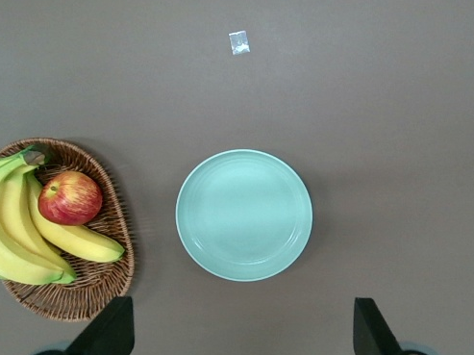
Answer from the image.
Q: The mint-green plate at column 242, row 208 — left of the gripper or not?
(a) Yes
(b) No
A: (a) Yes
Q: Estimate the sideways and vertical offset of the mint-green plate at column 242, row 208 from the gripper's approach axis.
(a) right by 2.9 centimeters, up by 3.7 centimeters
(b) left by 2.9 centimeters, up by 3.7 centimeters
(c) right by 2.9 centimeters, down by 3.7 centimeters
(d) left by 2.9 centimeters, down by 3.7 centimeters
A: (d) left by 2.9 centimeters, down by 3.7 centimeters
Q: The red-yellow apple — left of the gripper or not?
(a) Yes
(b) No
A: (a) Yes
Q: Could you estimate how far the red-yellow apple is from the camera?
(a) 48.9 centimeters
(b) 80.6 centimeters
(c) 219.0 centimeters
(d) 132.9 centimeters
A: (a) 48.9 centimeters
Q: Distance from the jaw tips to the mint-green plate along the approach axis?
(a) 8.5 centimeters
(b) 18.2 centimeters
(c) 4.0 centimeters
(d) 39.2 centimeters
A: (d) 39.2 centimeters
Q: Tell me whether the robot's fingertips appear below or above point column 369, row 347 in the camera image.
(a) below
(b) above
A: (b) above
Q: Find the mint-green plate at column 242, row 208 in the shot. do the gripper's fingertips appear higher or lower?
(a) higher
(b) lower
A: (b) lower
